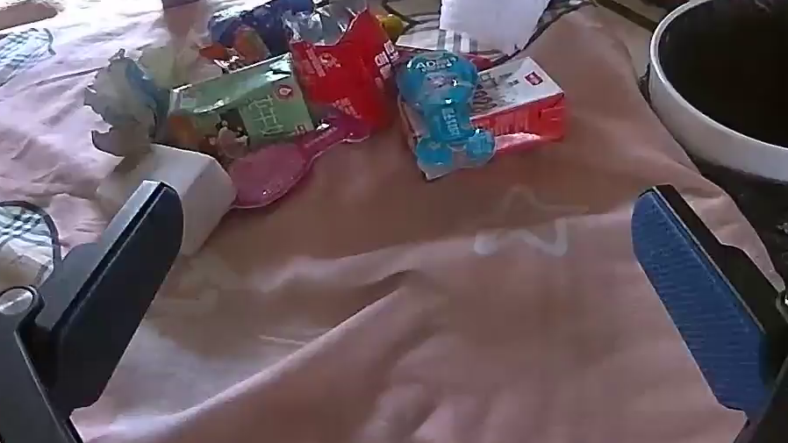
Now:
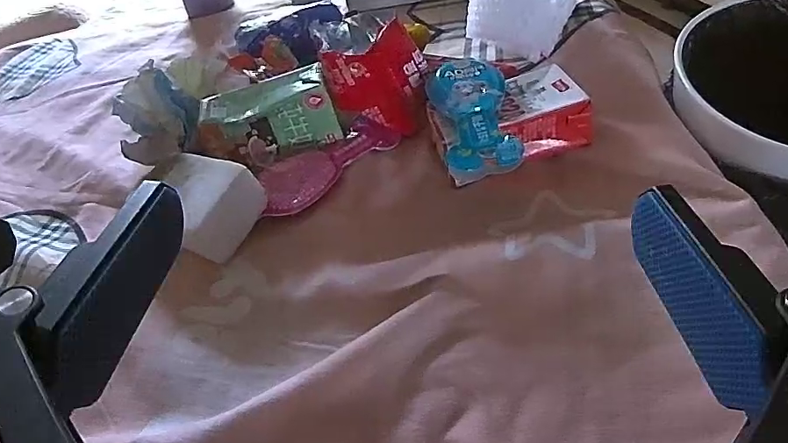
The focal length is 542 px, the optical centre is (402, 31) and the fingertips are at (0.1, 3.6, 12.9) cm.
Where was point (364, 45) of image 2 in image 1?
[335, 35]
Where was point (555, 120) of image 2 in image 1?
[527, 114]
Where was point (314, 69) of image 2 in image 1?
[285, 60]
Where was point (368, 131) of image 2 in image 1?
[338, 122]
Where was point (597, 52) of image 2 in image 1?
[572, 45]
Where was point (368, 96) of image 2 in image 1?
[339, 88]
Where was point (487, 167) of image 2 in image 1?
[457, 160]
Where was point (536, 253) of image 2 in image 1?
[507, 249]
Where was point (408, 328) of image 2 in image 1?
[376, 324]
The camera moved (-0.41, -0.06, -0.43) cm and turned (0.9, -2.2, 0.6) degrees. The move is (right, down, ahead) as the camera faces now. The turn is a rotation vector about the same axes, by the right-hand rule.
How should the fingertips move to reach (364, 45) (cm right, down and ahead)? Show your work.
Same point in image 1: (335, 35)
Lens distortion: small
Without the rotation = (335, 35) rotated by (-0.9, 2.2, -0.6) degrees = (356, 44)
Shift in x = 356 − 364 = -8 px, too small to triangulate
Estimated depth ≈ 31.0 cm
Right of the camera = (x − centre x) × depth ÷ focal length = (364 − 402) × 31.0 ÷ 542 = -2.2 cm
Down from the camera = (y − centre y) × depth ÷ focal length = (45 − 31) × 31.0 ÷ 542 = 0.8 cm
From the fingertips = (right, down, depth) − fingertips = (-2.2, 0.8, 31.0) − (0.1, 3.6, 12.9) = (-2.3, -2.8, 18.1) cm
Would closing now pinch that exact spot? no
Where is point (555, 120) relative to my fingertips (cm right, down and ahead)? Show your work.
Same point in image 1: (527, 114)
Lens distortion: small
Without the rotation = (527, 114) rotated by (-0.9, 2.2, -0.6) degrees = (550, 122)
Shift in x = 550 − 555 = -5 px, too small to triangulate
Estimated depth ≈ 27.7 cm
Right of the camera ≈ 8.1 cm
Down from the camera ≈ 4.8 cm
From the fingertips = (right, down, depth) − fingertips = (8.1, 4.8, 27.7) − (0.1, 3.6, 12.9) = (8.0, 1.2, 14.8) cm
Would closing now pinch that exact spot? no
